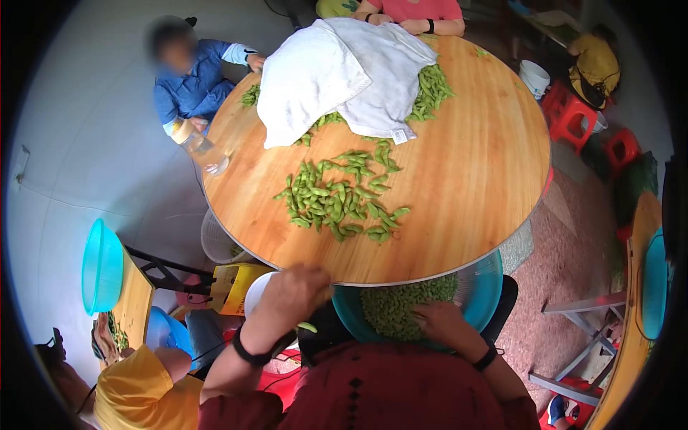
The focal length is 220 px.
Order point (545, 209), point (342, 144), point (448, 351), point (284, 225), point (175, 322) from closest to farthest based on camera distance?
1. point (448, 351)
2. point (284, 225)
3. point (342, 144)
4. point (175, 322)
5. point (545, 209)

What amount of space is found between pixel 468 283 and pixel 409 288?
0.557ft

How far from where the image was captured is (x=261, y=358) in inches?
9.78

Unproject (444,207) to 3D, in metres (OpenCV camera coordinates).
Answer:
(0.191, -0.007, 0.383)

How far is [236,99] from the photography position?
708mm

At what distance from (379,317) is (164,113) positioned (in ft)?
3.899

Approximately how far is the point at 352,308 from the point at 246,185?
40.4 cm

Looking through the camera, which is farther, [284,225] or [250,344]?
[284,225]

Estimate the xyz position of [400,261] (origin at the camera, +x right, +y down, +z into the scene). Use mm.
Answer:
(99, 87, 364)

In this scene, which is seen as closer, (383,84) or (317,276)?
(317,276)

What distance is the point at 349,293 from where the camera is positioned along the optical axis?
1.837ft

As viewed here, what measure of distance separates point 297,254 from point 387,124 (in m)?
0.330

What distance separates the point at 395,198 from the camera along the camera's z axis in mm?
410

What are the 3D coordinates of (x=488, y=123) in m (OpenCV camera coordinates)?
(0.370, -0.221, 0.438)

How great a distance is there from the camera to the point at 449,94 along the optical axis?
1.592ft

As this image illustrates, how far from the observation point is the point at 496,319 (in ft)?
1.483

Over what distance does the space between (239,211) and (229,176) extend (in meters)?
0.123

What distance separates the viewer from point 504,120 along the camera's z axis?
0.430 metres

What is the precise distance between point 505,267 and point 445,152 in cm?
93.6

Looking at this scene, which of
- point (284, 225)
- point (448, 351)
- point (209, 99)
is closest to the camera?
point (448, 351)

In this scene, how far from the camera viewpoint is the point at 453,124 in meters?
0.453

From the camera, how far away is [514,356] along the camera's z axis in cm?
71.3
